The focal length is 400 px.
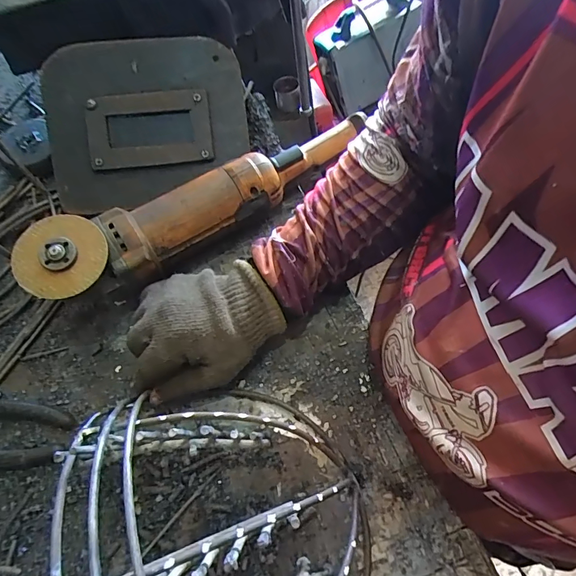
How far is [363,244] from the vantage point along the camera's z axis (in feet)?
1.16

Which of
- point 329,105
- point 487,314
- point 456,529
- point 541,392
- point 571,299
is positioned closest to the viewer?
point 571,299

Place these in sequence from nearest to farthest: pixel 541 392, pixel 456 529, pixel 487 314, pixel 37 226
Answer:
1. pixel 541 392
2. pixel 487 314
3. pixel 456 529
4. pixel 37 226

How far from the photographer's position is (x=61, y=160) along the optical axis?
0.44m

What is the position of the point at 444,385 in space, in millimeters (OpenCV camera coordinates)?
(100, 62, 255)

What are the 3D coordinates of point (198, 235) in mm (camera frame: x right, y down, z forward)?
(-88, -51, 393)

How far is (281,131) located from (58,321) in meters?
1.24

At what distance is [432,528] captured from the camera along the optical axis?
1.009ft

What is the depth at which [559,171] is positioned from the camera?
17.3cm

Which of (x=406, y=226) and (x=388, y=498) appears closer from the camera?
(x=388, y=498)

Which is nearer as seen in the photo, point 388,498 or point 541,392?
point 541,392

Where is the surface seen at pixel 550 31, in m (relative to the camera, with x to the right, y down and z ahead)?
(0.108, -0.106, 0.165)

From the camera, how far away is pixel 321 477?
1.088 feet

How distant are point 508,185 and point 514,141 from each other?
0.02 m

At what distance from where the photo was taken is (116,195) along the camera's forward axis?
0.45 metres

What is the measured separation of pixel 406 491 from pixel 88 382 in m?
0.30

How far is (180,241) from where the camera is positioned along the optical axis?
0.39 metres

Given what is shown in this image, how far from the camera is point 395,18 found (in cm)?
126.2

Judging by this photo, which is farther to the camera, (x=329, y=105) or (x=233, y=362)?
(x=329, y=105)

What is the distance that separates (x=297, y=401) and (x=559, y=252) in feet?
0.80

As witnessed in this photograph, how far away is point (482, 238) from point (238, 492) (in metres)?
0.27

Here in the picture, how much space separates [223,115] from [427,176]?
0.25 metres

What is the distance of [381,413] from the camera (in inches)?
13.72
